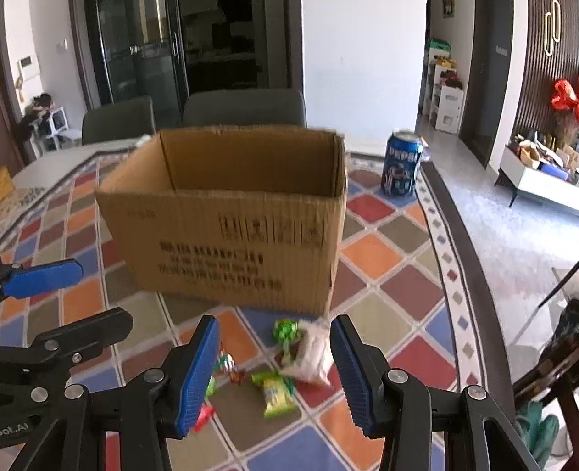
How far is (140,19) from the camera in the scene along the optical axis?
47.10 inches

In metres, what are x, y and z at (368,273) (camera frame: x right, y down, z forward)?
(0.099, 0.046, 0.341)

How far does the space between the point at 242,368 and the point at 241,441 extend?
0.242 feet

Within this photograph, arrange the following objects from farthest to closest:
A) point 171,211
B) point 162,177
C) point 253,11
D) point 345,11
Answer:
point 253,11 → point 345,11 → point 162,177 → point 171,211

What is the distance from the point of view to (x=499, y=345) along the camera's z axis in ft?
0.800

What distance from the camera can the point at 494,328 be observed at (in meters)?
0.262

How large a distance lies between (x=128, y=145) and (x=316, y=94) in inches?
37.67

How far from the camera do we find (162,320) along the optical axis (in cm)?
28.6

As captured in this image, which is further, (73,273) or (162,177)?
(162,177)

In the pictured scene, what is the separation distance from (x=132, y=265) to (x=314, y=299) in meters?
0.202

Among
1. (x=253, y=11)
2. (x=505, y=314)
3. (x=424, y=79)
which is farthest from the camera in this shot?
(x=424, y=79)

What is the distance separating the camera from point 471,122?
2706mm

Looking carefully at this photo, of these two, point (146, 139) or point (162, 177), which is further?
point (146, 139)

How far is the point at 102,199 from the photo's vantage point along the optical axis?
0.725 ft

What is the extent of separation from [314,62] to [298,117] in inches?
28.28

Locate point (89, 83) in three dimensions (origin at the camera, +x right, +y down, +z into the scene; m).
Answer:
(-1.393, -1.099, 1.415)

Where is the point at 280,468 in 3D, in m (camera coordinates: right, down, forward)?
(-0.004, 0.190, 0.173)

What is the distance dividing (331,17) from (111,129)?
108.5cm

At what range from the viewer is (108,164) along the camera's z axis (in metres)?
0.642

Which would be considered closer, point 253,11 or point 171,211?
point 171,211

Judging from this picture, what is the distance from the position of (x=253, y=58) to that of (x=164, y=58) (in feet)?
6.171

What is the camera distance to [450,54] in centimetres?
279.2

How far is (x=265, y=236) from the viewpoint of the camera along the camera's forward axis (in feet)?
0.721
